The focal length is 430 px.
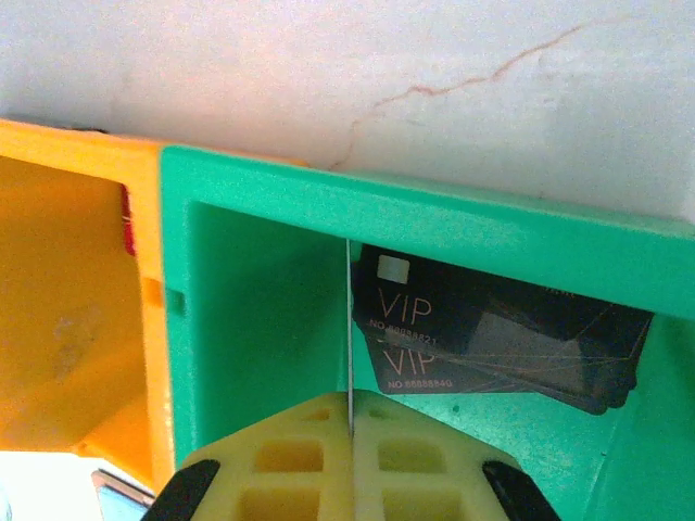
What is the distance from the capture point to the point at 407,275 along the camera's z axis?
147 millimetres

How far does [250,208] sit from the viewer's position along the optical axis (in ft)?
0.268

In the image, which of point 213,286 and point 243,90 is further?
point 243,90

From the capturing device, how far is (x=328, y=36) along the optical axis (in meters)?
0.145

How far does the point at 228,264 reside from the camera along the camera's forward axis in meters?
0.100

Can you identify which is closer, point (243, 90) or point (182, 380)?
point (182, 380)

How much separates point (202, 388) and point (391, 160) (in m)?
0.092

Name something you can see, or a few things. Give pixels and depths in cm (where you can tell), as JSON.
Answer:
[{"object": "green bin", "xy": [434, 217], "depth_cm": 6.6}, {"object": "thin card", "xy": [350, 315]}]

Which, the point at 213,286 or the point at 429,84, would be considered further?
the point at 429,84

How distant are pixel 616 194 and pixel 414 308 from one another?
0.070 meters

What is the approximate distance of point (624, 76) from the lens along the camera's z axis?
110 mm

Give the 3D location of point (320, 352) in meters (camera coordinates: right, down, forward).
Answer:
(-0.009, 0.032, 0.149)

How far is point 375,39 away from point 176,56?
0.308ft

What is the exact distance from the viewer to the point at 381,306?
0.155 metres

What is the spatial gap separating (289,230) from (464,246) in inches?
2.42

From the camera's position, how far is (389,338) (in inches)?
6.22

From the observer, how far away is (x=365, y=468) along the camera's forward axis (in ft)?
0.204

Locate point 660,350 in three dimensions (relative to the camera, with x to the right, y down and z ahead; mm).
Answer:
(85, 24, 114)
